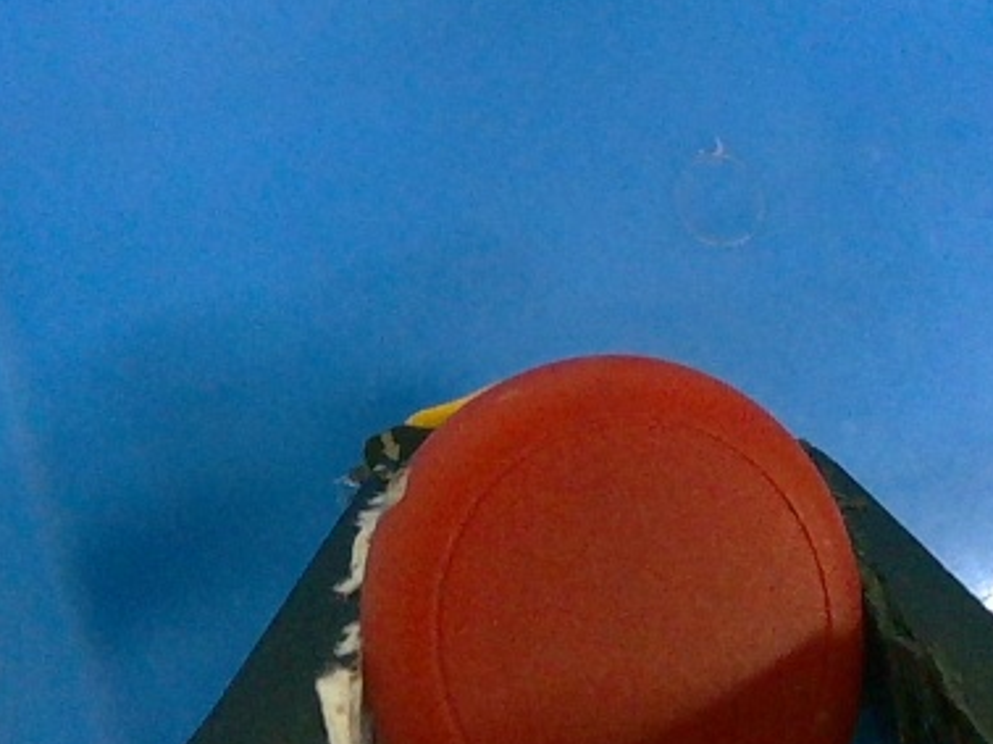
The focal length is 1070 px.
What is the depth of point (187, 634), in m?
0.141
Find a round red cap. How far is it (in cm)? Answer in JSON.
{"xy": [613, 584], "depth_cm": 7.5}
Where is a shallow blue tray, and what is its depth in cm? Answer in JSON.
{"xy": [185, 61], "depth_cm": 16.3}
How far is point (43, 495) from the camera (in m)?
0.141
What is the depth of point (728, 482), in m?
0.078
